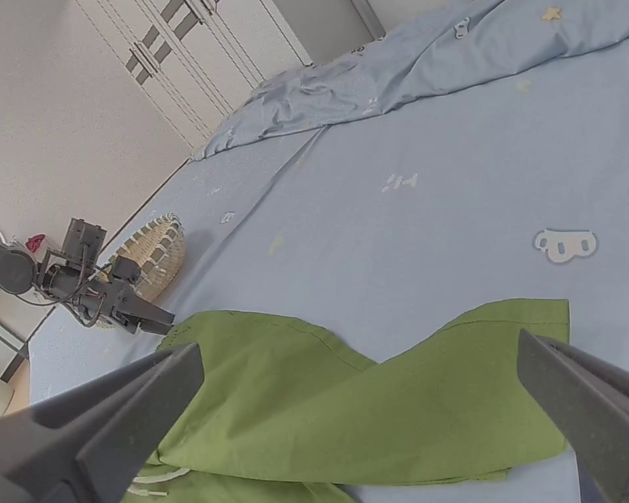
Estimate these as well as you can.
Identify whichever of the surface at (53, 341) and the surface at (587, 365) lies farther from the camera. Answer in a sentence. Comparing the surface at (53, 341) with the surface at (587, 365), the object at greater depth is the surface at (53, 341).
Identify whichever of the surface at (468, 138) and the surface at (478, 372) lies farther from the camera. Answer in a sentence. Comparing the surface at (468, 138) with the surface at (478, 372), the object at greater depth is the surface at (468, 138).
Identify whichever of the surface at (128, 44) and the surface at (385, 358) lies farther from the camera. Answer in a sentence. Comparing the surface at (128, 44) with the surface at (385, 358), the object at greater depth is the surface at (128, 44).
How far off is the surface at (369, 302) from whoever took this picture? Use a full sentence. The camera's distance to the surface at (369, 302) comes out to 33.1 cm.
Let me check the distance from the surface at (468, 138) to the surface at (128, 44). Answer in a sentence. The surface at (468, 138) and the surface at (128, 44) sit about 229.6 cm from each other.
